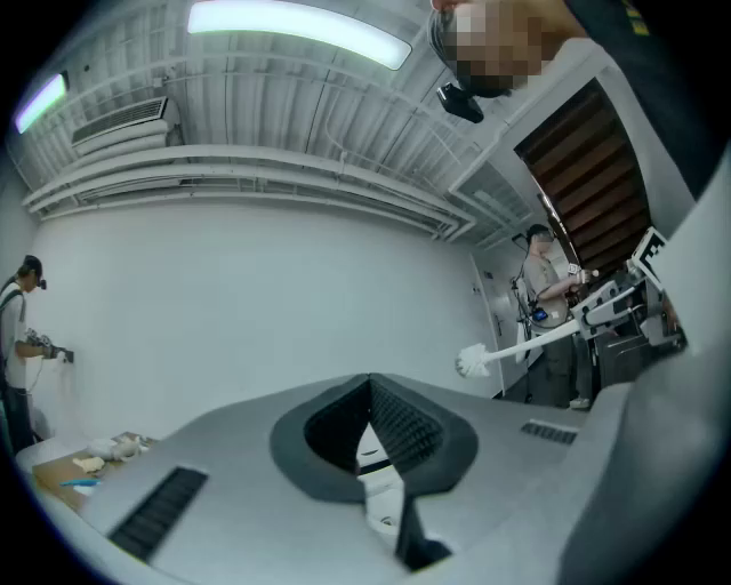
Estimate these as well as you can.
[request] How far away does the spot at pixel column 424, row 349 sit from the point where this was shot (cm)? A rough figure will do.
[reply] 139
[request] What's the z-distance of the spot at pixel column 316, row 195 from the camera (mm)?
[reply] 1328
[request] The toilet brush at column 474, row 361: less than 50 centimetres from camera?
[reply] yes
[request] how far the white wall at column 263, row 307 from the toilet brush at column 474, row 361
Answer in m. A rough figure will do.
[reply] 1.15
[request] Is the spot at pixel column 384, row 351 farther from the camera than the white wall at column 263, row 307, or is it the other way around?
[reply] spot at pixel column 384, row 351
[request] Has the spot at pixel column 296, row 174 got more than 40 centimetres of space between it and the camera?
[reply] yes
